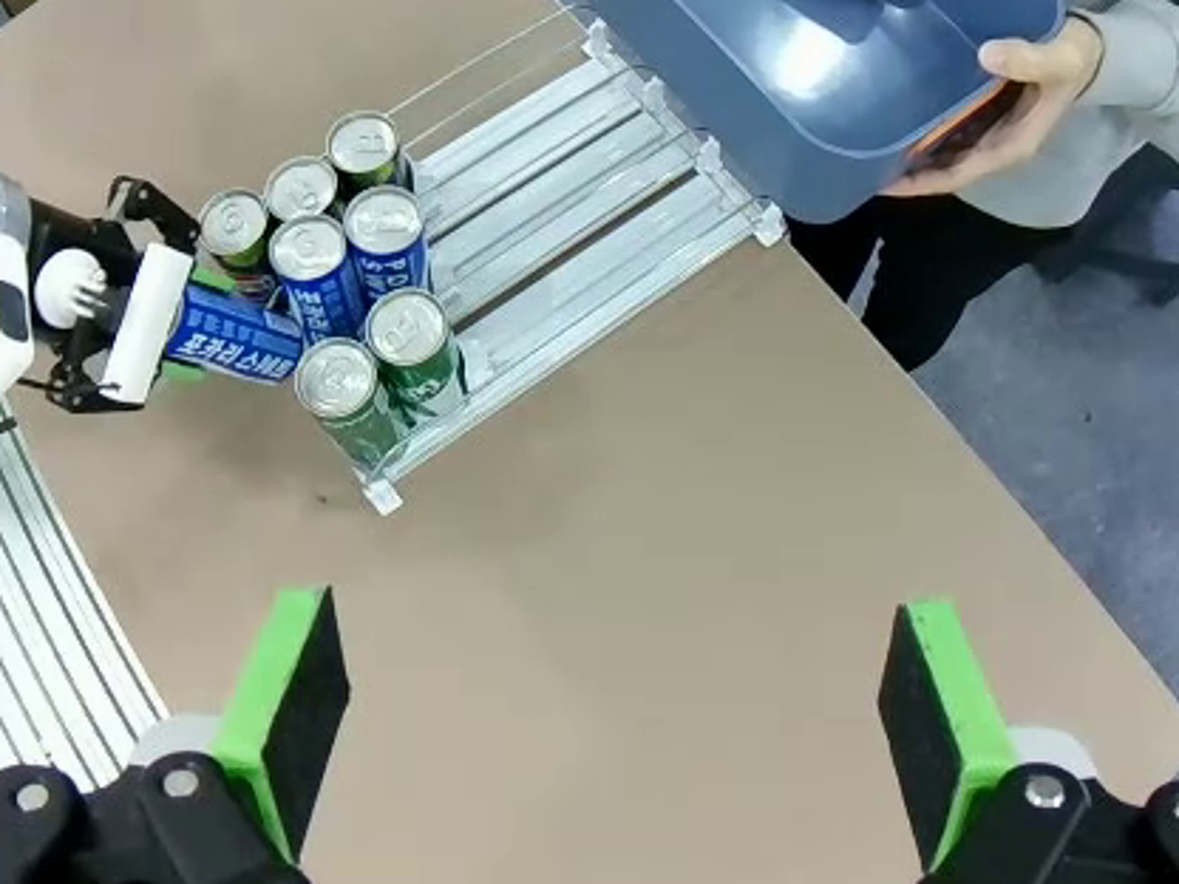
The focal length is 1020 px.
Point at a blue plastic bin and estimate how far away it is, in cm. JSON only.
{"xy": [820, 83], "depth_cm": 63.2}
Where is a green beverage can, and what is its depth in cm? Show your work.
Location: (406, 324)
Edge pixels: (380, 370), (452, 337)
Span in pixels = √((452 - 380)² + (370 - 337)²) = 79 px
Real span ≈ 4.9 cm
Depth = focal length × real span / span in pixels = 1020 × 4.9 / 79 = 63.3 cm
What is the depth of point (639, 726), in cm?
66.7
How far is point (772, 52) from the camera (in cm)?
64.1
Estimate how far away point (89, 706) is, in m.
0.789
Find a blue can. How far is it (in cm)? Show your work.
Location: (230, 335)
Edge pixels: (227, 372), (247, 301)
Span in pixels = √((247 - 227)² + (372 - 301)²) = 74 px
Real span ≈ 4.8 cm
Depth = focal length × real span / span in pixels = 1020 × 4.8 / 74 = 66.2 cm
